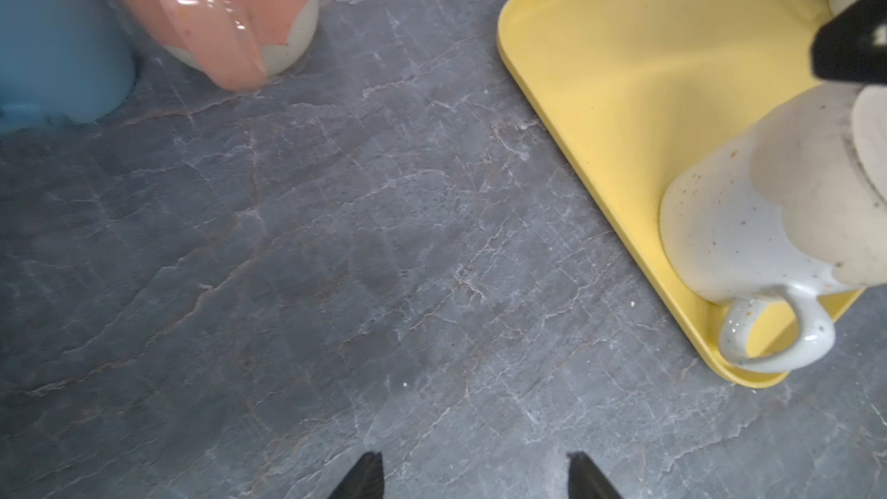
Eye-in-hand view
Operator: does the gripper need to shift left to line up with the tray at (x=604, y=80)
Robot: No
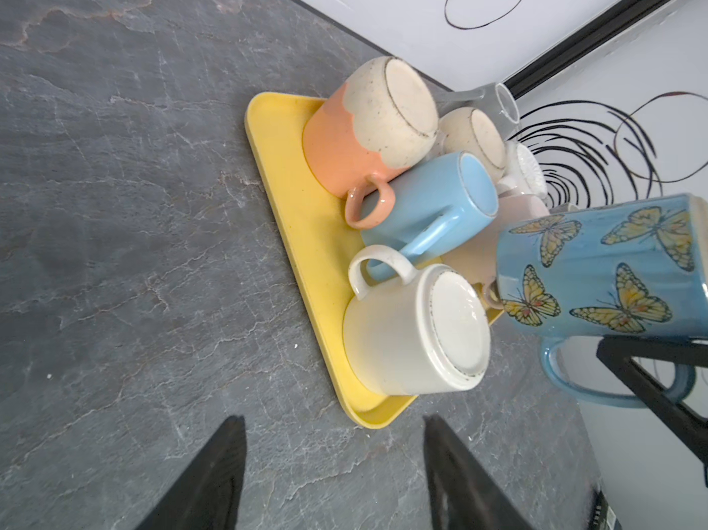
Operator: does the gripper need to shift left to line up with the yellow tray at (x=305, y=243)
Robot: Yes
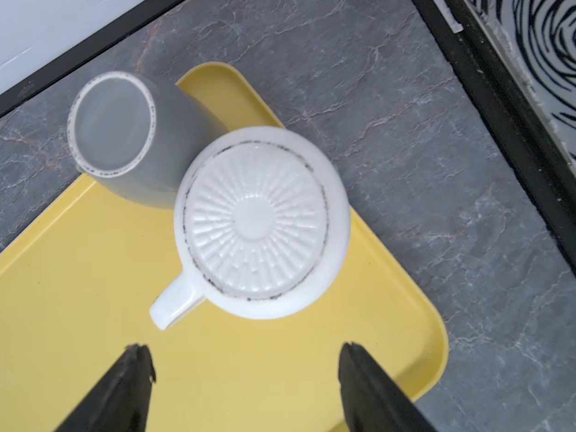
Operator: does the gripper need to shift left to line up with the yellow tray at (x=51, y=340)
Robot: Yes
